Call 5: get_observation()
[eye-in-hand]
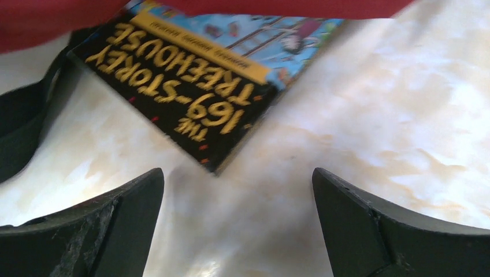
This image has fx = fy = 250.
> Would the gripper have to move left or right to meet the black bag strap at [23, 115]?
left
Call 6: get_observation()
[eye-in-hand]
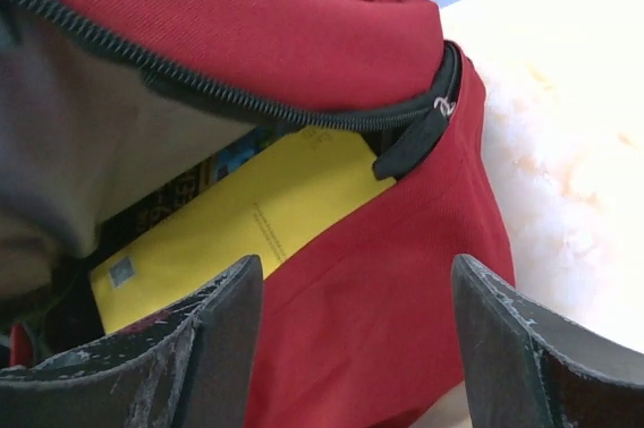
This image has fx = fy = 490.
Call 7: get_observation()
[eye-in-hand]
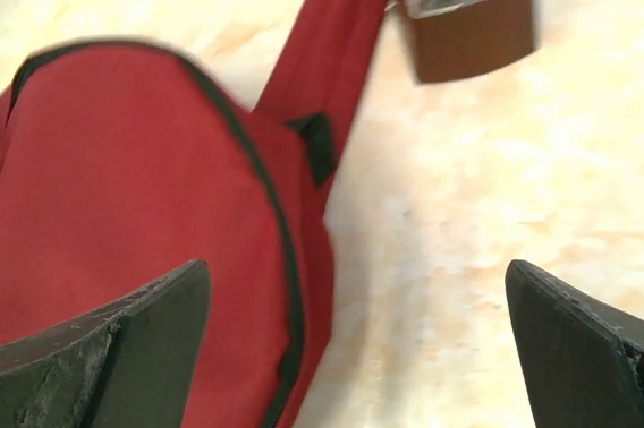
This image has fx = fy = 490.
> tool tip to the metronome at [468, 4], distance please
~8.8 inches
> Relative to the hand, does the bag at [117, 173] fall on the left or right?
left
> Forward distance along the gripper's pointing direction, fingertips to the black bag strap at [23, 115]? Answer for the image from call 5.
~1.6 inches
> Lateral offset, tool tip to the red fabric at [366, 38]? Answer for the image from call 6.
right: 0.1 inches
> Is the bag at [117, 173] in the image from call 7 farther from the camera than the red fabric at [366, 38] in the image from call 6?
yes
